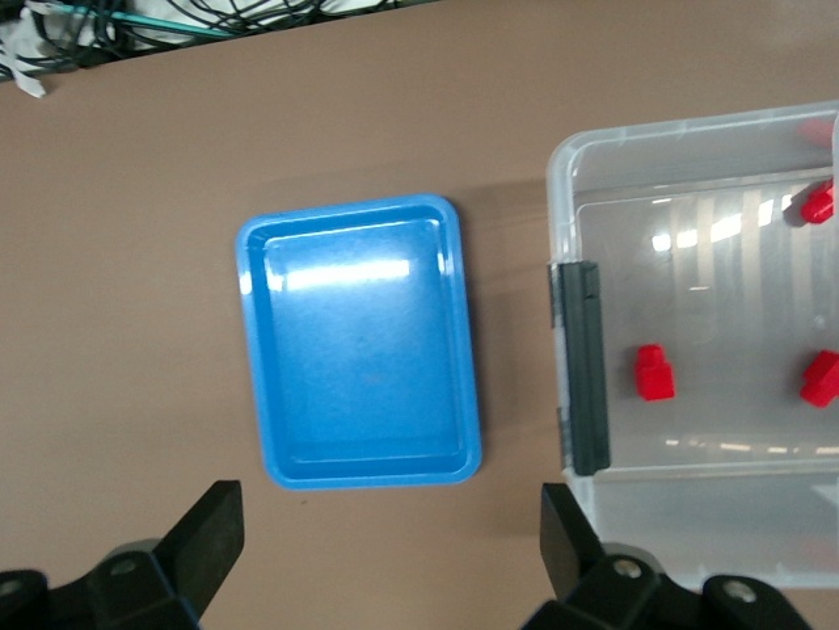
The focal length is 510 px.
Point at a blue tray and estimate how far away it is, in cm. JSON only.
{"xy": [354, 294], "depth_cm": 61.0}
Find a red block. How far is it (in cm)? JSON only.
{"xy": [653, 373], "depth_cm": 53.4}
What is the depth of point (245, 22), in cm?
60.1
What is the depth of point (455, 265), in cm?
56.9
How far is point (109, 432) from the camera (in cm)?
66.9
